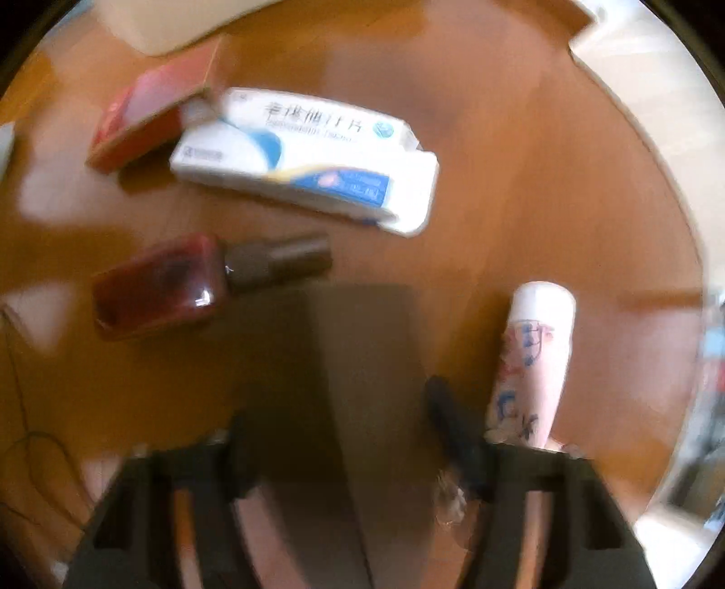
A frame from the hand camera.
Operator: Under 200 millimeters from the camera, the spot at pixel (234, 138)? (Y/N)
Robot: Y
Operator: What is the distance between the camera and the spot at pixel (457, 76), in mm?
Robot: Roughly 147 millimeters.
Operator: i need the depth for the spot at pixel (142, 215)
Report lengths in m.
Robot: Its depth is about 0.114 meters.
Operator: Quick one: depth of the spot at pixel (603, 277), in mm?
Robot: Depth: 172 millimeters.
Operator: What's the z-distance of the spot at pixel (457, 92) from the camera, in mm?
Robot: It's roughly 147 millimeters from the lens.
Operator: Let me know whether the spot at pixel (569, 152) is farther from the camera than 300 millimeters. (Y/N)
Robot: N
